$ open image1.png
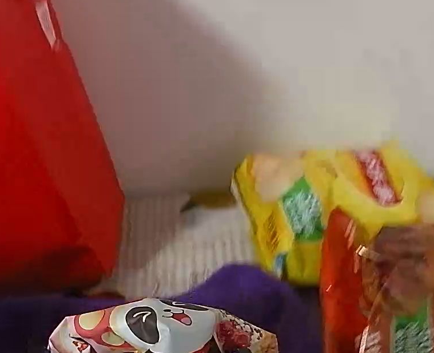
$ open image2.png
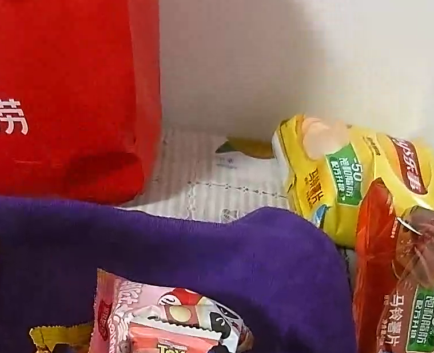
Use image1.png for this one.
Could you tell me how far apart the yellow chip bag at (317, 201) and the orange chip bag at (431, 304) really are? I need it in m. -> 0.098 meters
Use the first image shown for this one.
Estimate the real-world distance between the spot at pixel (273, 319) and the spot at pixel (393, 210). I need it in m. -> 0.123 meters
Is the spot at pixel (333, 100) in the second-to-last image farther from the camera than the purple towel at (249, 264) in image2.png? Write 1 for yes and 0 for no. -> 1
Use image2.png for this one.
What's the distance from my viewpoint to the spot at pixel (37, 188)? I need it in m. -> 0.224 meters
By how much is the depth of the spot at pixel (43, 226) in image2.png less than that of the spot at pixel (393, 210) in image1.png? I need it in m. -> 0.031 meters
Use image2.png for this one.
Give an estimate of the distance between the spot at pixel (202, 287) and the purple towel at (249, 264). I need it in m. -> 0.031 meters
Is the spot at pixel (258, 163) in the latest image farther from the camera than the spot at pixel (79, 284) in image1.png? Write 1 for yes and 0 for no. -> 1
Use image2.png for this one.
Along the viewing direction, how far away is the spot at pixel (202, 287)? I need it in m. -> 0.202 meters
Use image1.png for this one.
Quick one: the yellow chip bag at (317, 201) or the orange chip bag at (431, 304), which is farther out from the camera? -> the yellow chip bag
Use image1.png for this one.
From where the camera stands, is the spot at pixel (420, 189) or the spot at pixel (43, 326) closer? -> the spot at pixel (43, 326)
